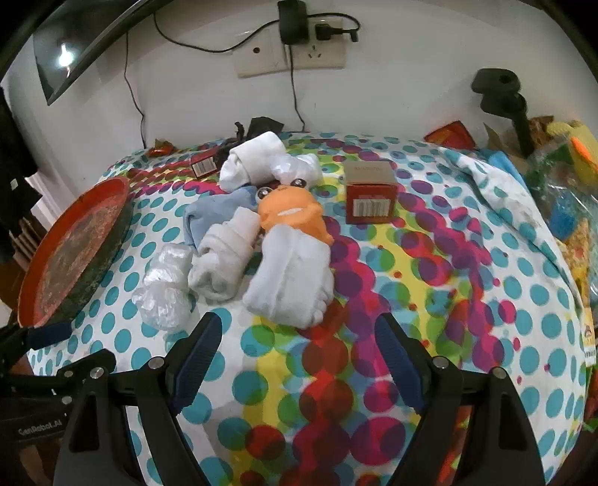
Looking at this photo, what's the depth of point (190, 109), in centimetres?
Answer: From where the picture was taken, point (190, 109) is about 34.1 centimetres away.
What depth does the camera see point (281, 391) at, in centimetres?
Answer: From the viewpoint of this photo, point (281, 391) is 12.6 centimetres away.
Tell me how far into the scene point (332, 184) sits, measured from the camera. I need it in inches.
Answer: The z-distance from the camera to point (332, 184) is 9.9 inches.
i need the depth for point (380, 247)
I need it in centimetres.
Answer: Looking through the camera, point (380, 247) is about 18.7 centimetres away.
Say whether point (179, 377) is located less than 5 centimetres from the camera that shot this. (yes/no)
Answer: no
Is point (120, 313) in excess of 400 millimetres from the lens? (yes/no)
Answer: no
